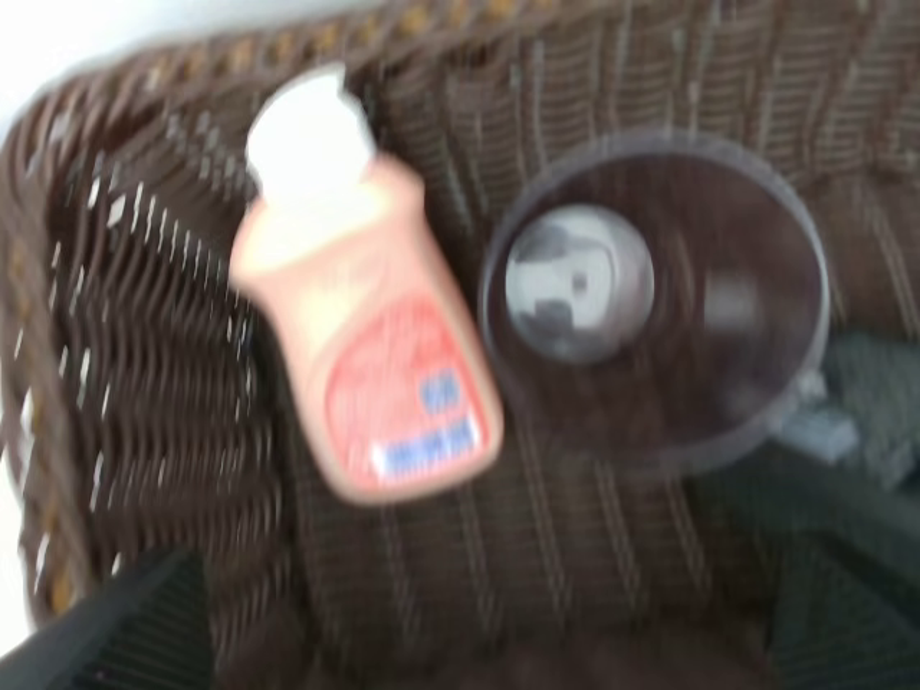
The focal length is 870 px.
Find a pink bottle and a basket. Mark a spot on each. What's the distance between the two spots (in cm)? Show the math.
Pink bottle: pixel (337, 258), depth ≈ 20.4 cm
Basket: pixel (151, 437), depth ≈ 21.5 cm
Offset in the image plane ≈ 6.3 cm
Depth offset = 21.5 - 20.4 = 1.1 cm
Straight-line distance = sqrt(offset in the image plane^2 + depth offset^2) = sqrt(6.3^2 + 1.1^2) = 6.4 cm
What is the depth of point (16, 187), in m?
0.198
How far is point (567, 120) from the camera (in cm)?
23.3
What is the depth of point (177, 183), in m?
0.229
